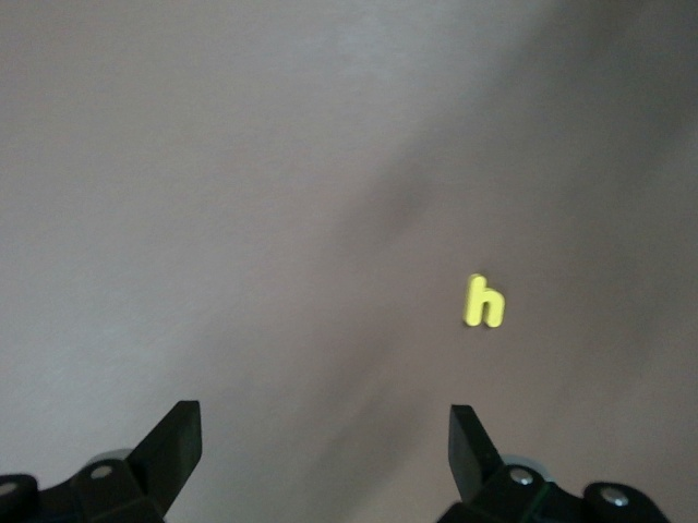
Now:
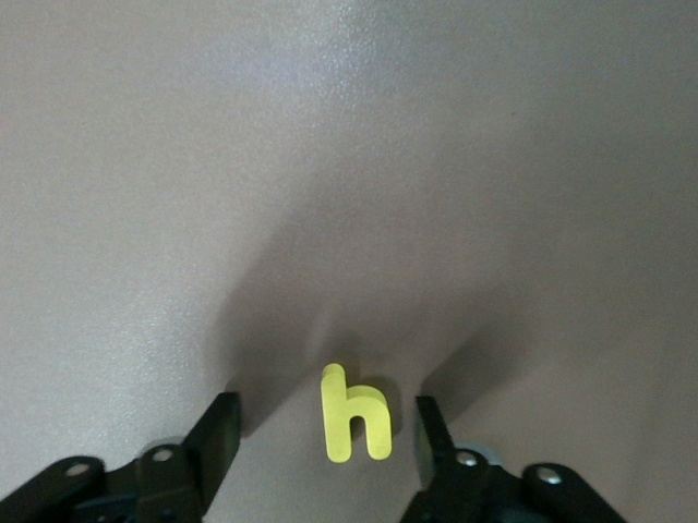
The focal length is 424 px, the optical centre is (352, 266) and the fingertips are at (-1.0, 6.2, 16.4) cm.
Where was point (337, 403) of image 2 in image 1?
[477, 293]
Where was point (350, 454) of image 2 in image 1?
[480, 322]
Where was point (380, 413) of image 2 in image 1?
[499, 301]
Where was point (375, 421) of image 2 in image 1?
[496, 305]
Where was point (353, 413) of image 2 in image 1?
[485, 299]
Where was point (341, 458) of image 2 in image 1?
[475, 323]
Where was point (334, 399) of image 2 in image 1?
[478, 290]
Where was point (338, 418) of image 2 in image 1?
[476, 301]
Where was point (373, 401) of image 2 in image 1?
[496, 294]
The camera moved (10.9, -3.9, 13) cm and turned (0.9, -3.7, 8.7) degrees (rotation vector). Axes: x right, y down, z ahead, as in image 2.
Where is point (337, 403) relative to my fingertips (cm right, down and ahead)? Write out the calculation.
Match in image 1: (477, 293)
Lens distortion: small
Corrected for the turn = (477, 293) rotated by (-0.9, 3.7, -8.7) degrees = (511, 279)
Disparity in x = 511 - 337 = 174 px
Pixels from centre = 511 - 352 = 159 px
Depth = (focal length · move right - pixels from centre · move ahead) / disparity = (424 · 10.9 - 159 · 13) / 174 = (4621.6 - 2067) / 174 = 2554.6 / 174 = 14.7 cm
Right of the camera = (x - centre x) · depth / focal length = (337 - 352) · 14.7 / 424 = -0.5 cm
Down from the camera = (y - centre y) · depth / focal length = (403 - 266) · 14.7 / 424 = 4.7 cm
Offset = (right, down, depth) - fingertips = (-0.5, 4.7, 14.7) - (-1.0, 6.2, 16.4) = (0.5, -1.5, -1.7) cm
Between the fingers? maybe
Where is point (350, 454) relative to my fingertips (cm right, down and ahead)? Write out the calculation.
Match in image 1: (480, 322)
Lens distortion: small
Corrected for the turn = (480, 322) rotated by (-0.9, 3.7, -8.7) degrees = (518, 307)
Disparity in x = 518 - 350 = 168 px
Pixels from centre = 518 - 352 = 166 px
Depth = (focal length · move right - pixels from centre · move ahead) / disparity = (424 · 10.9 - 166 · 13) / 168 = (4621.6 - 2158) / 168 = 2463.6 / 168 = 14.7 cm
Right of the camera = (x - centre x) · depth / focal length = (350 - 352) · 14.7 / 424 = -0.1 cm
Down from the camera = (y - centre y) · depth / focal length = (454 - 266) · 14.7 / 424 = 6.5 cm
Offset = (right, down, depth) - fingertips = (-0.1, 6.5, 14.7) - (-1.0, 6.2, 16.4) = (0.9, 0.3, -1.7) cm
Between the fingers? yes
